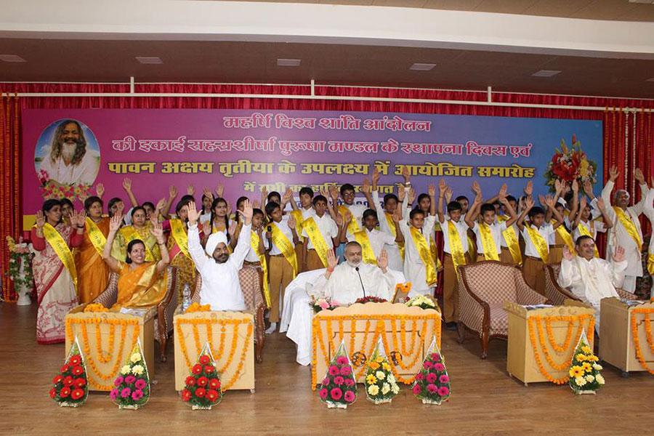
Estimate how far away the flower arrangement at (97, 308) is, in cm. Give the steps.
Endpoints: (83, 309), (108, 309)
True size ~ 19.2 cm
Apparent size = 108 - 83 = 25 px
Focal length ~ 550 px
Depth = focal length * true size / apparent size = 550 * 19.2 / 25 = 422.4 cm
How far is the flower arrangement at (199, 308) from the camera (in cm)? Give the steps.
Endpoints: (183, 310), (210, 308)
True size ~ 20.3 cm
Apparent size = sqrt((210 - 183)**2 + (310 - 308)**2) = 27 px
Depth = focal length * true size / apparent size = 550 * 20.3 / 27 = 413.5 cm
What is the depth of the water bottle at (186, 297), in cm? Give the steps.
Endpoints: (186, 284), (185, 311)
True size ~ 28.7 cm
Apparent size = sqrt((186 - 185)**2 + (311 - 284)**2) = 27 px
Depth = focal length * true size / apparent size = 550 * 28.7 / 27 = 584.6 cm
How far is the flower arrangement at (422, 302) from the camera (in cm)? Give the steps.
Endpoints: (405, 303), (438, 306)
True size ~ 26.1 cm
Apparent size = sqrt((438 - 405)**2 + (306 - 303)**2) = 33 px
Depth = focal length * true size / apparent size = 550 * 26.1 / 33 = 435.0 cm
